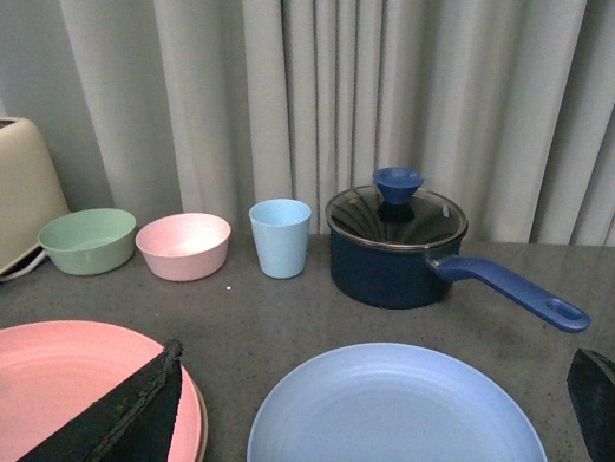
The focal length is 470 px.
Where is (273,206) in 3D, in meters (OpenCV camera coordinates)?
(-0.045, -0.033, 0.636)

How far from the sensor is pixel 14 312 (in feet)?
1.82

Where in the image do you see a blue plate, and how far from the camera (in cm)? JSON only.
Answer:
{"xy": [396, 454], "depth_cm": 36.2}

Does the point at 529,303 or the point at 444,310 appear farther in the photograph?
the point at 444,310

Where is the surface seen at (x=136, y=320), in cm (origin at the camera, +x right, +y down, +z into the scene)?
(-19.3, 10.2, 53.5)

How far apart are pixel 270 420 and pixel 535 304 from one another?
240mm

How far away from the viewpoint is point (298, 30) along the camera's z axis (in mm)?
571

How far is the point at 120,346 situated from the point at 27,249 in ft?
0.94

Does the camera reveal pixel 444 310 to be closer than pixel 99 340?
No

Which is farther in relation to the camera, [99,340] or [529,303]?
[99,340]

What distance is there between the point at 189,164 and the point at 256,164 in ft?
0.31

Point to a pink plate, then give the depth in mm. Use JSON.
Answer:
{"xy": [37, 399], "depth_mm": 419}

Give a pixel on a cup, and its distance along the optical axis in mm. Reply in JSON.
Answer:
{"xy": [281, 238], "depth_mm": 573}

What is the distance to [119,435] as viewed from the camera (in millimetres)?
75

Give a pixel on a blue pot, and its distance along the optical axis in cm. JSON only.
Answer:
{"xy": [393, 264], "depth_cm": 50.5}

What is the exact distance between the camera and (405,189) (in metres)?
0.53

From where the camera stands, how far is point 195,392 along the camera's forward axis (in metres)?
0.40

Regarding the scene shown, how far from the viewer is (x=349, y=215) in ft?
1.85

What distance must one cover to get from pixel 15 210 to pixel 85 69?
0.663 feet

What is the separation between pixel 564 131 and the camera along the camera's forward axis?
61.3cm

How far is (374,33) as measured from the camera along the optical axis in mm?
562
